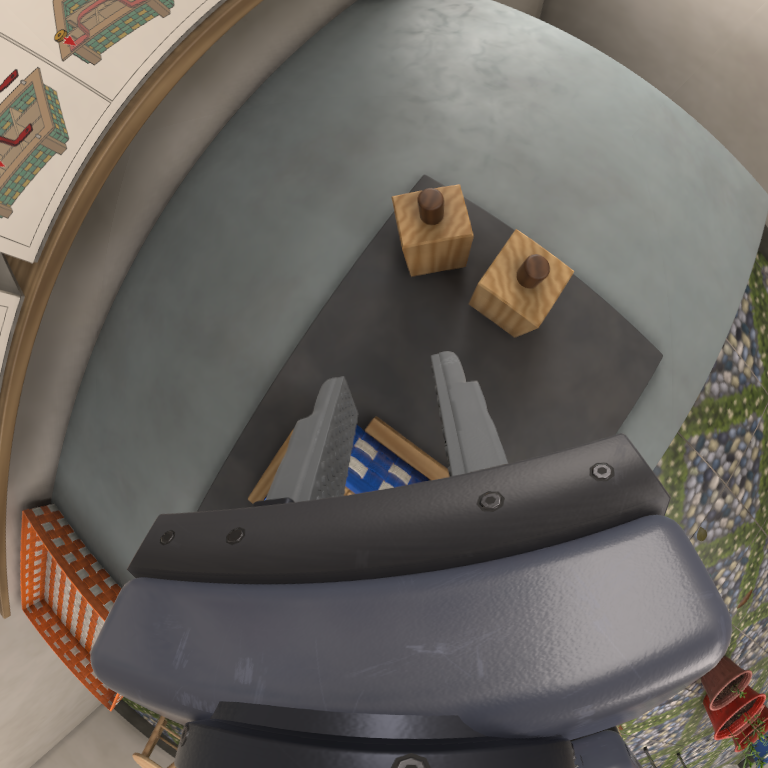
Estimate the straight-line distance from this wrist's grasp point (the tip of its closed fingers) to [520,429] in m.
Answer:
0.18

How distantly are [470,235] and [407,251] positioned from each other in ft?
0.14

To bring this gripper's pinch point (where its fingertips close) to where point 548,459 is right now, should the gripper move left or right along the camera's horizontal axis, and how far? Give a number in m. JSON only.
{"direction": "right", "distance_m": 0.027}

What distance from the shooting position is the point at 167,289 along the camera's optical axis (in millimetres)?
355

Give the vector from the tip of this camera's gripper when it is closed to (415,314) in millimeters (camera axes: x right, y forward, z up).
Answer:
(23, 148, 59)

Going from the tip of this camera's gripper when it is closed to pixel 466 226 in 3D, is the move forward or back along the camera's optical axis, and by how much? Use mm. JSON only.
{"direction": "forward", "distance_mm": 61}

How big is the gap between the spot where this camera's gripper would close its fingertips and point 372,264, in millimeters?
185

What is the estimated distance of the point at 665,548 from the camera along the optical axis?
1.47 inches

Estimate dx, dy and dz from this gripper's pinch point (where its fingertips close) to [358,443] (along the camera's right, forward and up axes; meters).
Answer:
(-0.024, 0.132, -0.047)

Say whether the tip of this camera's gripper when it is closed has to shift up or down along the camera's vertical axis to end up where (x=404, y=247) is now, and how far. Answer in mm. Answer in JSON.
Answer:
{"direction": "up", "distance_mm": 89}

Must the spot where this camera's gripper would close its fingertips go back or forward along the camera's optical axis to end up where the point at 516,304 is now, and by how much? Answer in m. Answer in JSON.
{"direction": "forward", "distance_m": 0.059}

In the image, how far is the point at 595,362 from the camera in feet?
0.93

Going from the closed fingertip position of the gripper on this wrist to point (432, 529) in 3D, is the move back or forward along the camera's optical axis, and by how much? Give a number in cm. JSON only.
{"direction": "back", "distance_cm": 9.9}

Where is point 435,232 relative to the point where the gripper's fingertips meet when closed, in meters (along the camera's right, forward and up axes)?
(0.029, 0.064, 0.098)

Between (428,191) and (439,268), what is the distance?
9.5 centimetres

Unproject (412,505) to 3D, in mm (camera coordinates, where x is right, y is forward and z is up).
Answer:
(5, 63, -22)

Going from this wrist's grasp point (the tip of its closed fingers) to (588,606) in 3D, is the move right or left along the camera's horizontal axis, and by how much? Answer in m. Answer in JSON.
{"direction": "right", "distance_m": 0.022}

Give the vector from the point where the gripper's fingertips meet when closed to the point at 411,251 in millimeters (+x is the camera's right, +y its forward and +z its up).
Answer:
(15, 78, 89)

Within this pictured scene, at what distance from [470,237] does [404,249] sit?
4.4 centimetres

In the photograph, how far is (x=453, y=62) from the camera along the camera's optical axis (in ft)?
0.97
